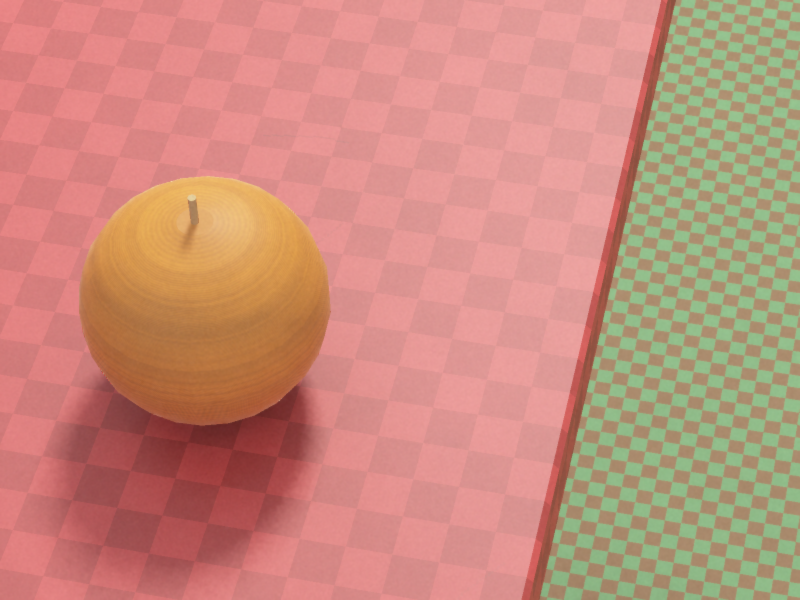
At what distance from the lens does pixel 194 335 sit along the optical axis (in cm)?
73.2

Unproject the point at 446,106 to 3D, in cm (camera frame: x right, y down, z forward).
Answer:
(1.6, -6.6, 86.9)

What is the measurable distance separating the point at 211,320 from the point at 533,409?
0.111 meters

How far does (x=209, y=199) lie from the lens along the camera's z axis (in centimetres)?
74.9

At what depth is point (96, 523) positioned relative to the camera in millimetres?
758

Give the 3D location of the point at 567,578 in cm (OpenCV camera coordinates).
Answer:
(11.4, 19.0, 173.0)

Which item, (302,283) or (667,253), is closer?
(302,283)

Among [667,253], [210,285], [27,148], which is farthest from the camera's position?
[667,253]

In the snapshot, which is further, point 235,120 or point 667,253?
point 667,253

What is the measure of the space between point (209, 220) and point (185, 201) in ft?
0.038

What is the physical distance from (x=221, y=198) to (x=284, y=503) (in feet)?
0.306

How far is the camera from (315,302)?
0.751m

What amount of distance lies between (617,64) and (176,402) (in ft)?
0.737

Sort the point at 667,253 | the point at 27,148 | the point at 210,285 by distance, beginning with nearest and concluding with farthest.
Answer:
the point at 210,285 < the point at 27,148 < the point at 667,253

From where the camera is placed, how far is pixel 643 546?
1.746m

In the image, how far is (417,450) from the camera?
0.772 m

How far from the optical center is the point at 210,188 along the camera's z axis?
0.753 metres

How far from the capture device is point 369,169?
0.851 metres

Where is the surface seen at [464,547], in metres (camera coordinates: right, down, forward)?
(0.019, 0.073, 0.748)

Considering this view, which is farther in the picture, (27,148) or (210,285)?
(27,148)

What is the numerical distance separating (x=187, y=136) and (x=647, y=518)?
3.127 ft

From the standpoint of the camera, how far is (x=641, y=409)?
1825mm

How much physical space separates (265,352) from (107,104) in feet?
0.556
